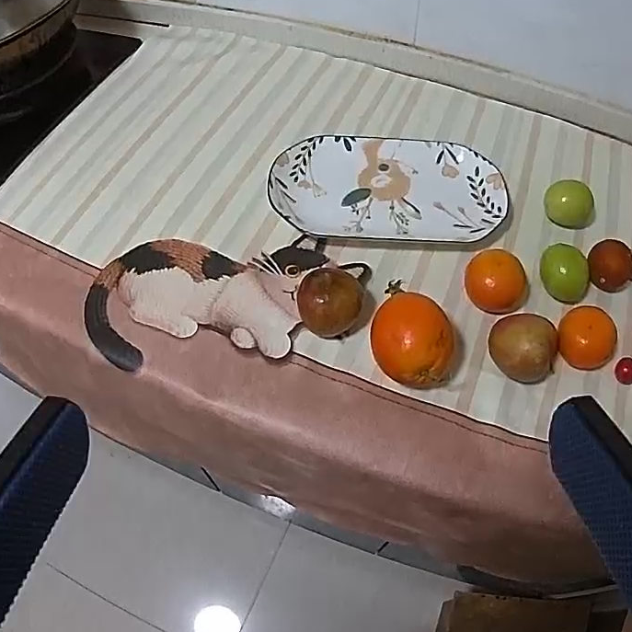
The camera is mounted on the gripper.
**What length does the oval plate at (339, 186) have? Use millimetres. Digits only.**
281

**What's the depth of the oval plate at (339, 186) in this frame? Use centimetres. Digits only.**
66.1

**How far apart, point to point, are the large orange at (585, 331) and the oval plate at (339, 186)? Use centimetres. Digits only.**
32.2

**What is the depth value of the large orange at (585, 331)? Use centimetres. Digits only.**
50.1

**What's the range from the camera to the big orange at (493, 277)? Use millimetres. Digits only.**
541

